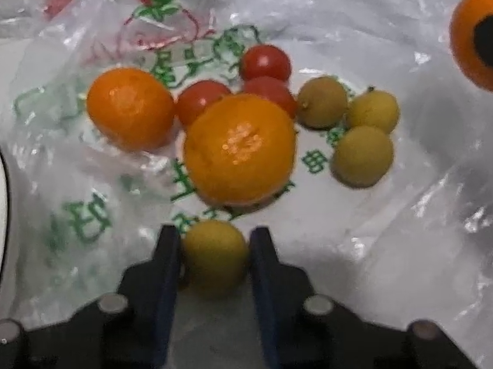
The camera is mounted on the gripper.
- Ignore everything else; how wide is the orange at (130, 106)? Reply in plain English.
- In reality, the orange at (130, 106) is 4 cm wide.
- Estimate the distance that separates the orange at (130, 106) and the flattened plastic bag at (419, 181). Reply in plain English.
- Going straight from the orange at (130, 106) to the flattened plastic bag at (419, 181) covers 14 cm.
